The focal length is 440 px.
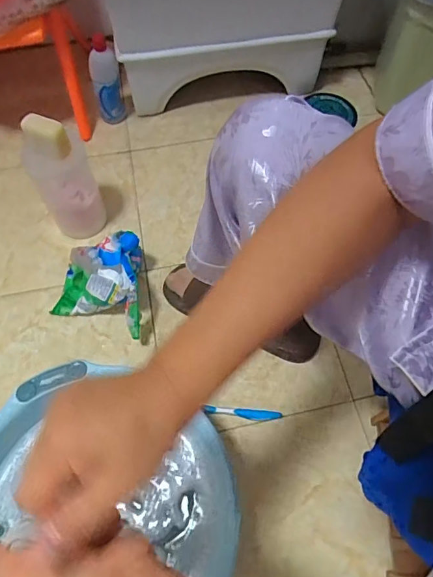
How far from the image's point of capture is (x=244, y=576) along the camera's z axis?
0.668 meters

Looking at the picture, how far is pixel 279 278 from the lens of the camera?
290mm

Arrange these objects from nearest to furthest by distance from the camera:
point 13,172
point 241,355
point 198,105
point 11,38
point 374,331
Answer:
point 241,355, point 374,331, point 11,38, point 13,172, point 198,105

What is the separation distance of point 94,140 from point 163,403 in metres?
0.884

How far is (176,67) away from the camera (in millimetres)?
912

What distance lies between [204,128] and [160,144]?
0.118 meters

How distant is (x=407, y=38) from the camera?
76.8 centimetres

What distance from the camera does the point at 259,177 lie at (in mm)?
349

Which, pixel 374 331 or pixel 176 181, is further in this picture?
pixel 176 181

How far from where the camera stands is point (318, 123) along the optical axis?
13.81 inches

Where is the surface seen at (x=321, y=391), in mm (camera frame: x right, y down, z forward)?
(178, 171, 764)

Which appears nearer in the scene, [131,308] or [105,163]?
[131,308]

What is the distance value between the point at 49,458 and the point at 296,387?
0.560m

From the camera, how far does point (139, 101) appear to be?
3.289 feet

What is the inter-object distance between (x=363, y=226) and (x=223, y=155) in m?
0.143

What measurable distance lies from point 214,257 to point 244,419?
303 millimetres

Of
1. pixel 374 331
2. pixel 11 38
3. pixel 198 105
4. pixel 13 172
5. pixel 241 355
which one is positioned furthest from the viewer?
pixel 198 105

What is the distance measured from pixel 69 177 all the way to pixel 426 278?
1.961 ft

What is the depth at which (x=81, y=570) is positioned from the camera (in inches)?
10.45

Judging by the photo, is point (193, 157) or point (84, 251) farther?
point (193, 157)

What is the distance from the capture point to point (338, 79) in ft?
3.513

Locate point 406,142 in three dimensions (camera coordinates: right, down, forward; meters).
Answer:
(0.116, -0.089, 0.256)

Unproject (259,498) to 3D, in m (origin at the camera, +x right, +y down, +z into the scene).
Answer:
(0.066, 0.315, 0.713)
